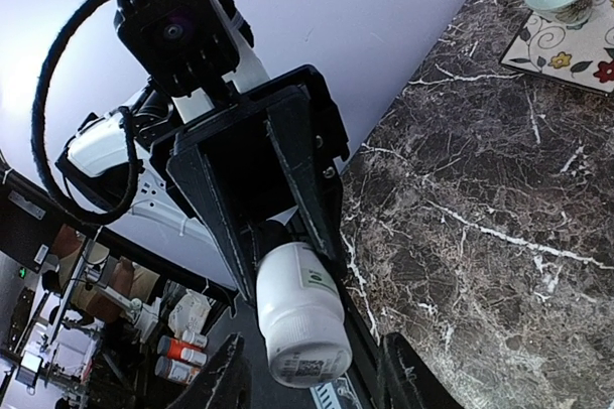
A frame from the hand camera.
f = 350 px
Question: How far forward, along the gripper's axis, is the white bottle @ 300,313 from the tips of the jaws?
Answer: I'd say 8 millimetres.

